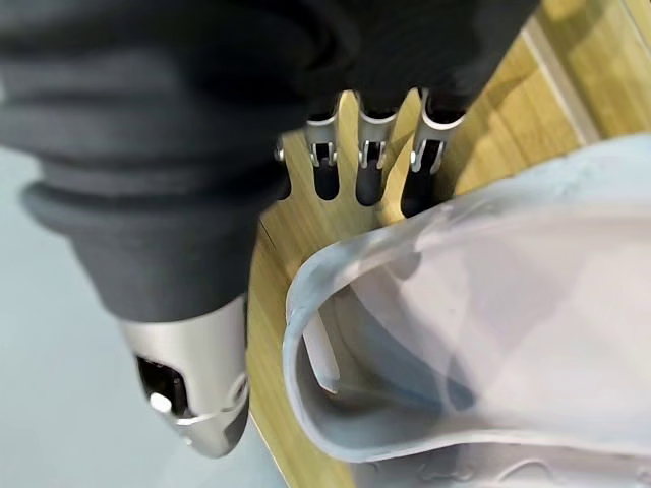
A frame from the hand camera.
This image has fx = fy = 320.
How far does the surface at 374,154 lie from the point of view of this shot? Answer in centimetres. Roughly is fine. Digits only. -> 14
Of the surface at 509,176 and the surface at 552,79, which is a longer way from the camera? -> surface at 509,176
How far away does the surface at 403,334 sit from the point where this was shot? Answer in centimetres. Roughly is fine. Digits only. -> 17
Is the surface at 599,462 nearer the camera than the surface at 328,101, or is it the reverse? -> surface at 328,101
